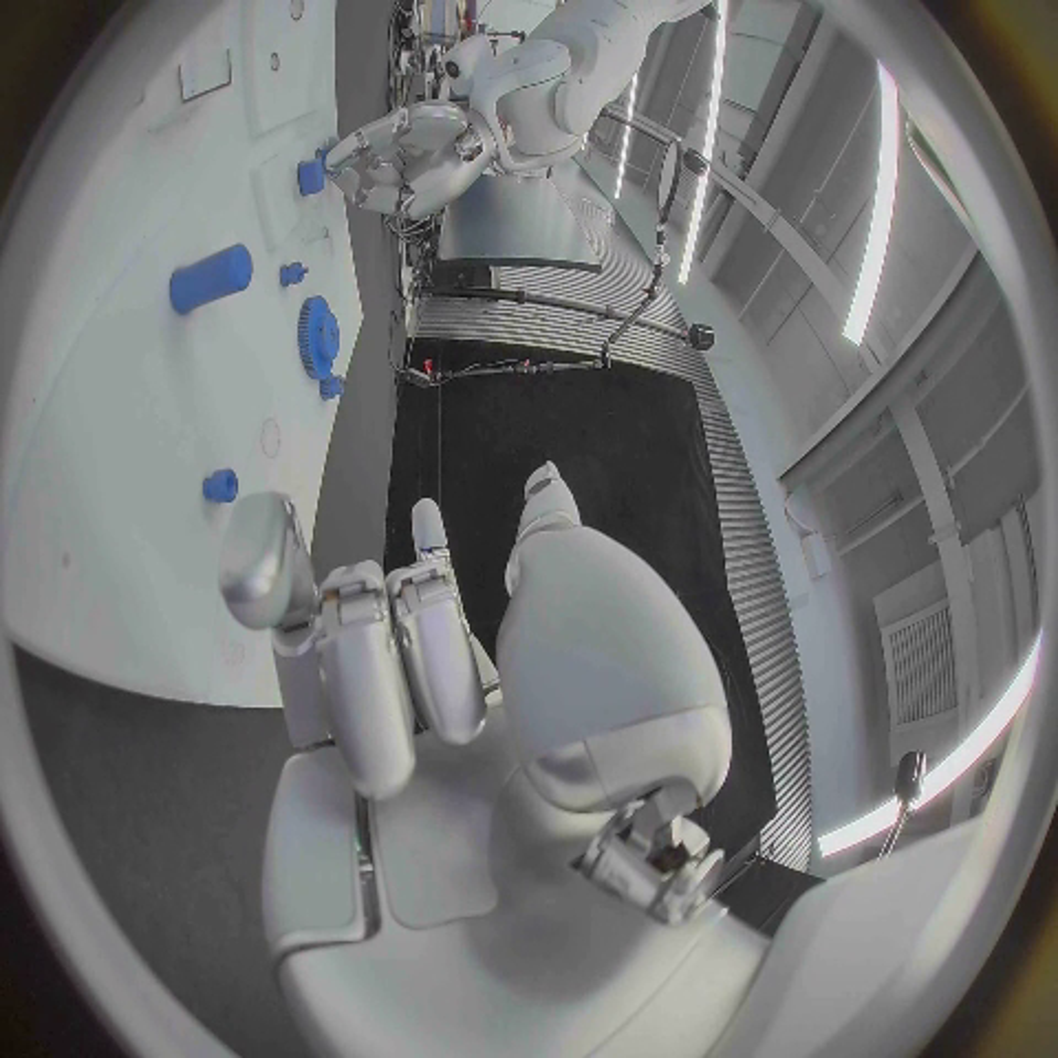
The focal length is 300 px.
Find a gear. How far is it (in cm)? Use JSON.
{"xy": [316, 336], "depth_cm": 20.3}
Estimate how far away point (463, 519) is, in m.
0.926
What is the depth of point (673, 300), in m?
1.882
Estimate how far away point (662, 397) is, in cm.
125.4
